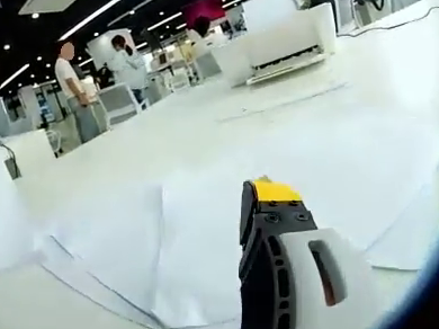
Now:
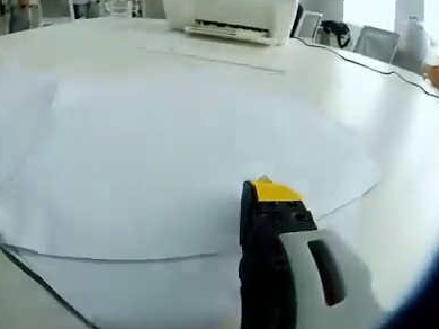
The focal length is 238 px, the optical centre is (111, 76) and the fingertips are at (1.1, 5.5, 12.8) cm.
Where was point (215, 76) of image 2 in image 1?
[291, 123]
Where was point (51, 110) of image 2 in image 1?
[164, 209]
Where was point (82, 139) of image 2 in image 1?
[201, 228]
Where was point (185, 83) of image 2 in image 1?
[268, 144]
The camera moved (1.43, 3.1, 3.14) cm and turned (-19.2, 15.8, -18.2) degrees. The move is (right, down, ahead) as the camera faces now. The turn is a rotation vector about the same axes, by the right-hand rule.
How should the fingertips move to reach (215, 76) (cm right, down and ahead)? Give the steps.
Same point in image 1: (291, 123)
Lens distortion: too large to triangulate
Estimated depth ≈ 31.0 cm
Right of the camera ≈ 14.6 cm
Down from the camera ≈ -0.1 cm
From the fingertips = (right, down, depth) − fingertips = (14.6, -0.1, 31.0) − (1.1, 5.5, 12.8) = (13.5, -5.6, 18.2) cm
Between the fingers? no
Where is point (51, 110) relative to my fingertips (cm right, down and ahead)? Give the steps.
Same point in image 1: (164, 209)
Lens distortion: too large to triangulate
Estimated depth ≈ 21.6 cm
Right of the camera ≈ -5.6 cm
Down from the camera ≈ 3.2 cm
From the fingertips = (right, down, depth) − fingertips = (-5.6, 3.2, 21.6) − (1.1, 5.5, 12.8) = (-6.7, -2.3, 8.8) cm
Between the fingers? no
